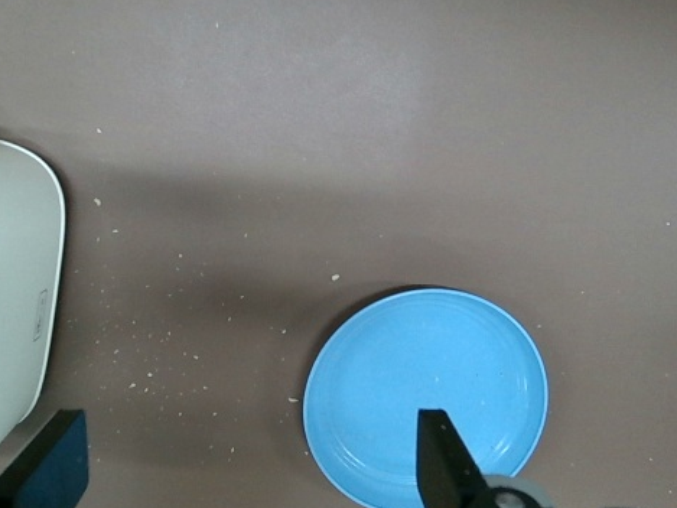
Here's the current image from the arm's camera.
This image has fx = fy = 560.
Moving the gripper 17 cm ahead, are its fingertips carried past the blue plate at (x=420, y=348)? (yes/no) -> no
Which lateral direction decreases the gripper's distance from the blue plate at (x=420, y=348)? -> right
